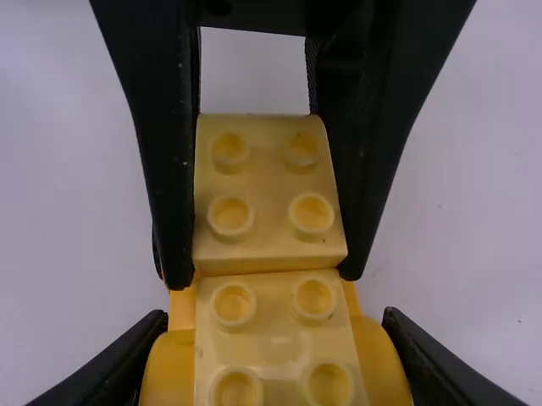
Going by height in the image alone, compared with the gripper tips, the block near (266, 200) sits higher.
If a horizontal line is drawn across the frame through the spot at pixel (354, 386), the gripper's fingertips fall above it.
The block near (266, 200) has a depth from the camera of 2.8 inches.
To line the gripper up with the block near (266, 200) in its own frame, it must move 1.7 inches up.
